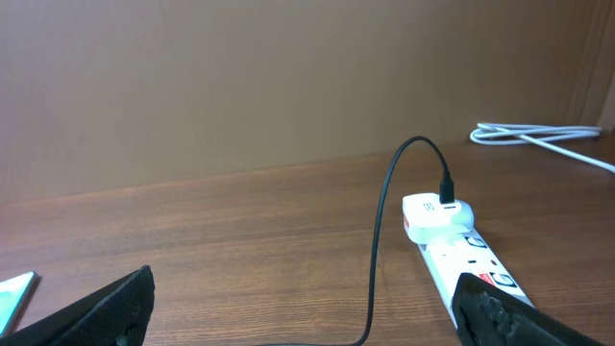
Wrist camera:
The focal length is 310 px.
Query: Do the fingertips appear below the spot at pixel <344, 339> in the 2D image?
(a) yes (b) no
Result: (b) no
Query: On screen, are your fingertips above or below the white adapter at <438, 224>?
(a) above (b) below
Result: (b) below
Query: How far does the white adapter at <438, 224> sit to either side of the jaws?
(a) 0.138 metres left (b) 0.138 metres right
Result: (b) 0.138 metres right
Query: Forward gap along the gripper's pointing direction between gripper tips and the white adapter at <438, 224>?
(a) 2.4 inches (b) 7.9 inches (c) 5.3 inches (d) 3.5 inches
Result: (b) 7.9 inches
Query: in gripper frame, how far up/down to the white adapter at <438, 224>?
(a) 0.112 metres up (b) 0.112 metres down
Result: (b) 0.112 metres down
